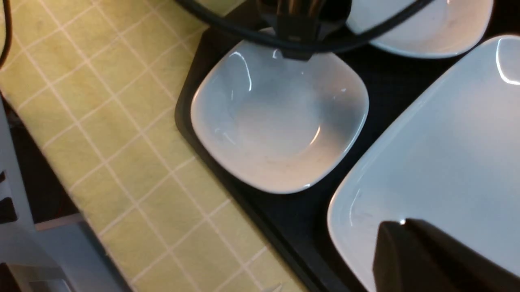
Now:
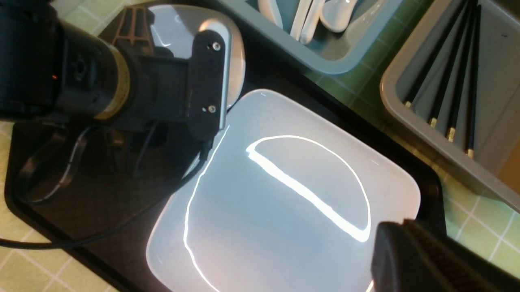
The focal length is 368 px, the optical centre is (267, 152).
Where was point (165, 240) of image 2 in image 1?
[349, 206]
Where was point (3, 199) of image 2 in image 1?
[171, 116]
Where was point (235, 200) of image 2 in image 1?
[448, 179]
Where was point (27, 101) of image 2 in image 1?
moved
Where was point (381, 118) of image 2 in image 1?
out of view
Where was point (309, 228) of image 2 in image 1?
out of view
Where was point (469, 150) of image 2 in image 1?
out of view
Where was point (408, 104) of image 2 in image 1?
out of view
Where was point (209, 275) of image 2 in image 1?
hidden
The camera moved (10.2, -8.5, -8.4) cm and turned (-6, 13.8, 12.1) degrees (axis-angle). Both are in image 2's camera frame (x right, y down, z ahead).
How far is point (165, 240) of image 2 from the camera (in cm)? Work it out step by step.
Match in image 1: (349, 206)
Lens distortion: small
Without the rotation = (349, 206) rotated by (6, -13.8, -12.1) degrees = (264, 158)
Parallax in x = 264 - 165 = 99 px
Pixels from centre = 264 - 267 = -3 px
Depth = (focal length · move right - pixels from centre · move ahead) / parallax = (368 · 10.2 - (-3) · (-8.4)) / 99 = (3753.6 - 25.2) / 99 = 3728.4 / 99 = 37.7 cm
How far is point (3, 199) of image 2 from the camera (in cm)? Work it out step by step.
Match in image 1: (171, 116)
Lens distortion: small
Without the rotation = (171, 116) rotated by (6, -13.8, -12.1) degrees = (56, 105)
Parallax in y = 105 - 199 = -94 px
Pixels from centre = 105 - 152 = -47 px
Depth = (focal length · move down - pixels from centre · move ahead) / parallax = (368 · (-8.5) - (-47) · (-8.4)) / (-94) = (-3128 - 394.8) / (-94) = -3522.8 / (-94) = 37.5 cm
